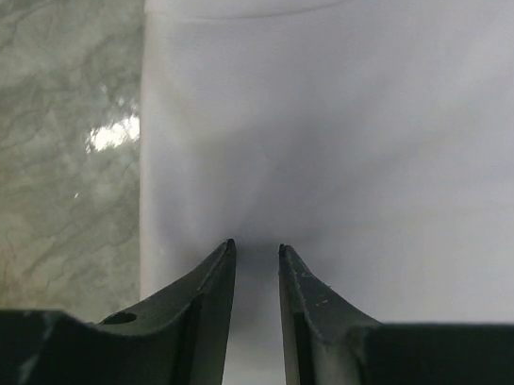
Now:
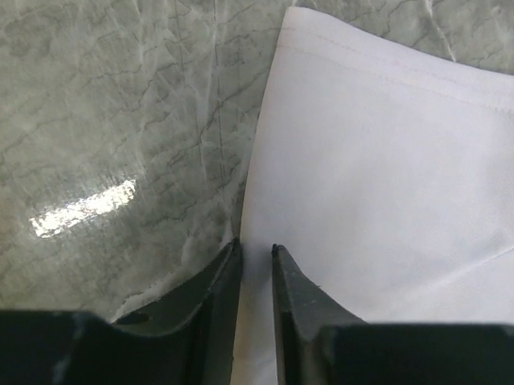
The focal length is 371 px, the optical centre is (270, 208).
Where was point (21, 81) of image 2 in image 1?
out of view
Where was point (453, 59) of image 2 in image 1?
out of view
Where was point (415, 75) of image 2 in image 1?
out of view
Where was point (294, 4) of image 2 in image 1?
out of view
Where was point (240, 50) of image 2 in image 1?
out of view
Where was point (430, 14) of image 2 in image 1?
out of view
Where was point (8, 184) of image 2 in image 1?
out of view
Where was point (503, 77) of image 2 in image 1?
out of view
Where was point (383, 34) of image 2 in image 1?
out of view
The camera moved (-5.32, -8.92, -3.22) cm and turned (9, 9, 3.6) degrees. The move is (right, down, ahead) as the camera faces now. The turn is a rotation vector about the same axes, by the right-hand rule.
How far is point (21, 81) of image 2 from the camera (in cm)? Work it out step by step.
In image 1: out of view, so can't triangulate
Estimated depth: about 12.8 cm
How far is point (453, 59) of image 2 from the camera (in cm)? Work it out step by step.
In image 1: out of view, so can't triangulate
Estimated depth: about 16.7 cm
